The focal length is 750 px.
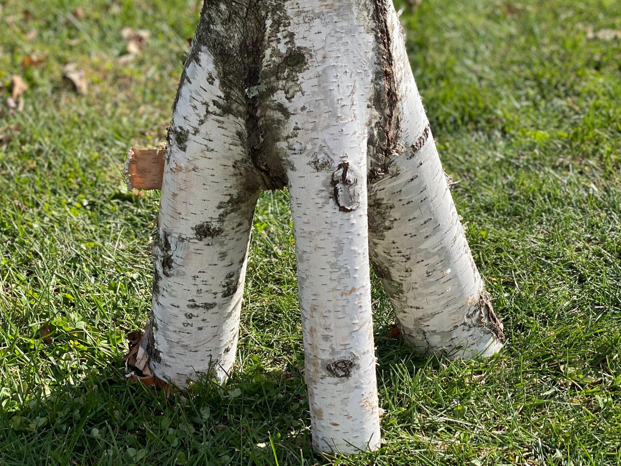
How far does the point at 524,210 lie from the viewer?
10.2 feet

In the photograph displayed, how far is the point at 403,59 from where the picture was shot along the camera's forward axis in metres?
2.07

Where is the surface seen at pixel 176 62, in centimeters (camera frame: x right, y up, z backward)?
(-76, 97, -423)

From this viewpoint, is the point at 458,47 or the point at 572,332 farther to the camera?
the point at 458,47

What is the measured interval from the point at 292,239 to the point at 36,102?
5.45 ft

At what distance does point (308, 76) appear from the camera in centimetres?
189

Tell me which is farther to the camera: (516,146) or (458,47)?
(458,47)

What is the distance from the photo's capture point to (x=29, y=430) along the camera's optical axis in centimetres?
224

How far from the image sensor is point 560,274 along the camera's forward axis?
110 inches

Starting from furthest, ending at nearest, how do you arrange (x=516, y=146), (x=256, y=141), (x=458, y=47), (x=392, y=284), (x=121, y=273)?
(x=458, y=47) → (x=516, y=146) → (x=121, y=273) → (x=392, y=284) → (x=256, y=141)

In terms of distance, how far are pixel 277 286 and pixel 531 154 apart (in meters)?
1.41

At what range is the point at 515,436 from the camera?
87.3 inches

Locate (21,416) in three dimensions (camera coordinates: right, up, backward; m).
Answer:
(-0.86, -0.54, -2.26)

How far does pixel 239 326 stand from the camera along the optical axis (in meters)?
2.46

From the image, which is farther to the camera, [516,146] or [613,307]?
[516,146]

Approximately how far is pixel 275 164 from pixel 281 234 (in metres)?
1.06

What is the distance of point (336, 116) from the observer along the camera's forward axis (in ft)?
6.25

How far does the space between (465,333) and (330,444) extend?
598 millimetres

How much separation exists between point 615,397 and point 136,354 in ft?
4.91

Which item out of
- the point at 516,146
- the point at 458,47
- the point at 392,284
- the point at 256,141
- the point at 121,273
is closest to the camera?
the point at 256,141

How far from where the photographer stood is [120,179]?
3.33m

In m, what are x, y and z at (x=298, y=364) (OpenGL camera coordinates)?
(-0.04, -0.44, -2.54)

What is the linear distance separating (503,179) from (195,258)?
1.65 meters
